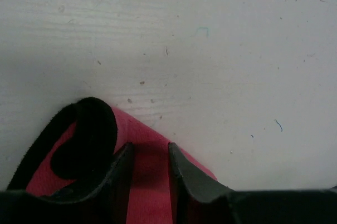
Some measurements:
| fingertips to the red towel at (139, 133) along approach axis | 8 mm |
